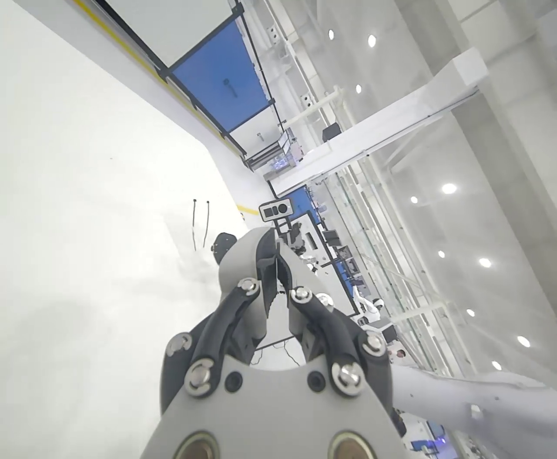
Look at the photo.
How far into the scene is the surface at (x=119, y=243), counting from the camera? Use meters. Digits only. 0.25
How far into the scene is the surface at (x=370, y=251), counting from the camera? Use meters. Digits only. 4.87
How far into the scene is the surface at (x=232, y=105), counting from the camera? Use meters. Digits only. 2.61
How far into the scene is the surface at (x=79, y=175), counting from the camera? Use meters. Digits only. 0.24
How far into the scene is the surface at (x=342, y=60), counting from the camera? Use meters. Digits only. 3.79
How far into the scene is the surface at (x=90, y=80), counting from the camera? Use meters. Digits only. 0.32
How far back from the lens is the surface at (x=379, y=208)? Use meters. Digits only. 4.63
I'd like to know the distance between the surface at (x=342, y=60) and the surface at (x=379, y=208). Use meters. Digits only. 3.11
